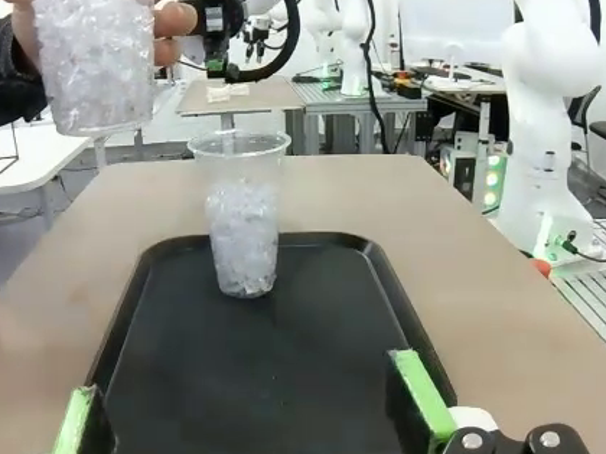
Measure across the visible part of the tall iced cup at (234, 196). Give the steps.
Physical size: about 15.8 cm
Edge pixels: (228, 295), (239, 130)
Size in pixels = sqrt((239 - 228)^2 + (295 - 130)^2) = 165 px
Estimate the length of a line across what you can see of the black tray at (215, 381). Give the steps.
Physical size: about 26.5 cm
Edge pixels: (99, 357), (431, 345)
Size in pixels = sqrt((431 - 99)^2 + (357 - 345)^2) = 332 px
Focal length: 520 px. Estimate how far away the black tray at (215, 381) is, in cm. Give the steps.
Depth = focal length * physical size / size in pixels = 520 * 26.5 / 332 = 41.5 cm
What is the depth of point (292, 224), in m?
0.654
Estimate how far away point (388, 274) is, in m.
0.498
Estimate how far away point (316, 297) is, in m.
0.490
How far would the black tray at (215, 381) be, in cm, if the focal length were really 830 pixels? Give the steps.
Depth = focal length * physical size / size in pixels = 830 * 26.5 / 332 = 66.2 cm
